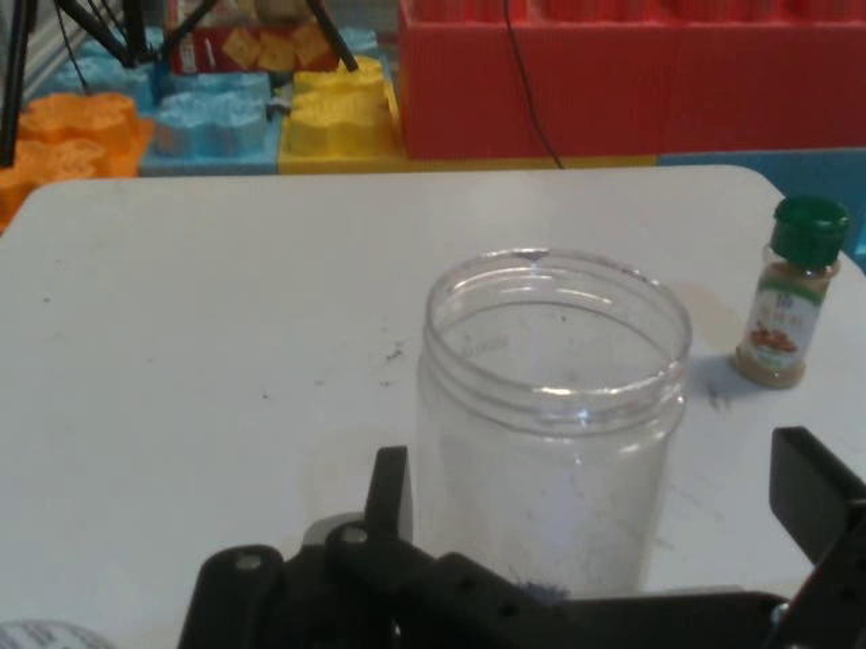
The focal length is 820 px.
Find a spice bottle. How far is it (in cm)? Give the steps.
Position in the image: (801, 256)
Edges: (766, 384), (819, 198)
Span in pixels = sqrt((819 - 766)**2 + (384 - 198)**2) = 193 px
Physical span ~ 10.3 cm
Depth = focal length * physical span / span in pixels = 820 * 10.3 / 193 = 43.8 cm
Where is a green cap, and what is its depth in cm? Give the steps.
Position in the image: (809, 230)
Edges: (798, 264), (818, 198)
Span in pixels = sqrt((818 - 798)**2 + (264 - 198)**2) = 69 px
Physical span ~ 3.5 cm
Depth = focal length * physical span / span in pixels = 820 * 3.5 / 69 = 41.6 cm
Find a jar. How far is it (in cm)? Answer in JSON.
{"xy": [506, 404], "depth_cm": 16.9}
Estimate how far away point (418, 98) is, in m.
0.88
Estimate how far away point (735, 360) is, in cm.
46.6
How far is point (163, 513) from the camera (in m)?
0.36
